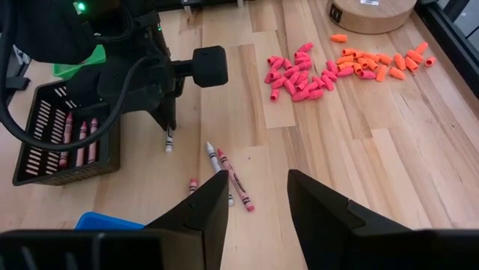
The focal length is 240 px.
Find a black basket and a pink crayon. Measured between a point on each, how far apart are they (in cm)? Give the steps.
Black basket: at (37, 169), depth: about 30.6 cm
Pink crayon: at (240, 190), depth: about 29.5 cm
Gap in the image plane: about 25.9 cm
Depth gap = 30.6 - 29.5 = 1.1 cm
Distance = sqrt(gap in the image plane^2 + depth gap^2) = sqrt(25.9^2 + 1.1^2) = 25.9 cm
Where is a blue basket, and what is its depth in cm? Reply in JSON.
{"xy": [93, 220], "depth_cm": 24.5}
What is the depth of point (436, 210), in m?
0.27
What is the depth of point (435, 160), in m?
0.30
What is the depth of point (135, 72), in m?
0.22
